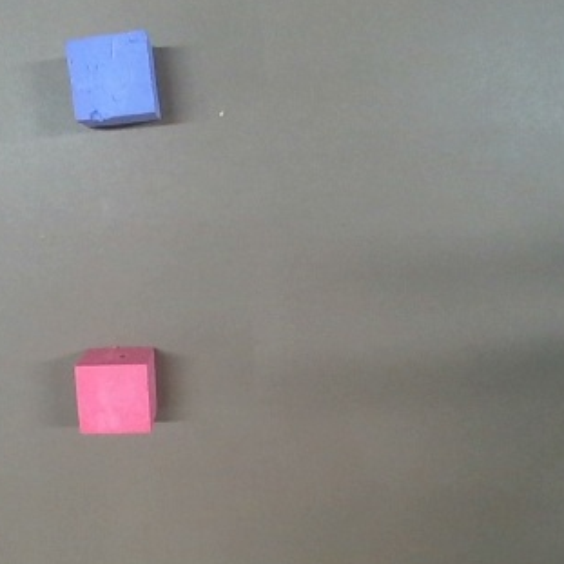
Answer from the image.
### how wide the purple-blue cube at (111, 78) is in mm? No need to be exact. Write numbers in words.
Sixty-six millimetres.

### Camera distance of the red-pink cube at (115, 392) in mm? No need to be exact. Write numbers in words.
Five hundred seventy-seven millimetres.

